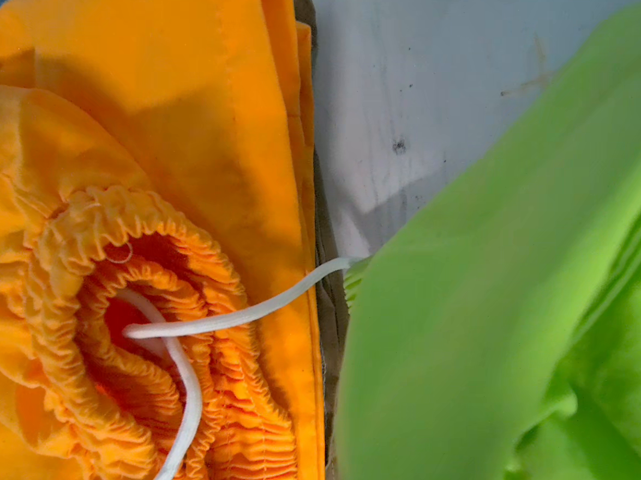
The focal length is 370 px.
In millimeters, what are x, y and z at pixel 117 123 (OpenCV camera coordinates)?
(-80, -42, 167)

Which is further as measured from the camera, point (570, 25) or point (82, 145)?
point (82, 145)

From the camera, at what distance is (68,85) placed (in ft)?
0.568

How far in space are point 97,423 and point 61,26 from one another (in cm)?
14.8

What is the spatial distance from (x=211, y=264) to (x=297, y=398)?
0.199 ft

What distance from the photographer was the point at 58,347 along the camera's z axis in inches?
4.95

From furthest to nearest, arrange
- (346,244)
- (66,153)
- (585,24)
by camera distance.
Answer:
(346,244) > (66,153) > (585,24)

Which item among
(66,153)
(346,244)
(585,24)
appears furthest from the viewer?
(346,244)

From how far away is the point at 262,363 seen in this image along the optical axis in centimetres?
14.7

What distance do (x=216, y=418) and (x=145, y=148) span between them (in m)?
0.106

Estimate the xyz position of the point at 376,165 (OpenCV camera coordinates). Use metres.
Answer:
(0.027, -0.031, 0.171)

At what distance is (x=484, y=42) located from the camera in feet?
0.483

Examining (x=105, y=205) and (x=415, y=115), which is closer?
(x=105, y=205)

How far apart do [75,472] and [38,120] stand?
171mm

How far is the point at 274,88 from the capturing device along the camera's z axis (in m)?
0.143

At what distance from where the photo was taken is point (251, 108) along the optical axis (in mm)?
147

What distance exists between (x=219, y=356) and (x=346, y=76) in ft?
0.420

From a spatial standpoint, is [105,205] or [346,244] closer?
[105,205]

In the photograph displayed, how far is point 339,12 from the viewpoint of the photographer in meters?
0.179

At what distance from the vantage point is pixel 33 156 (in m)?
0.145

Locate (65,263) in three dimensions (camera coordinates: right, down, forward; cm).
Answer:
(-7.9, 0.8, 12.8)

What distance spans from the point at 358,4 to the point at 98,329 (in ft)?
0.530

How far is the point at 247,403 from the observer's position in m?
0.145
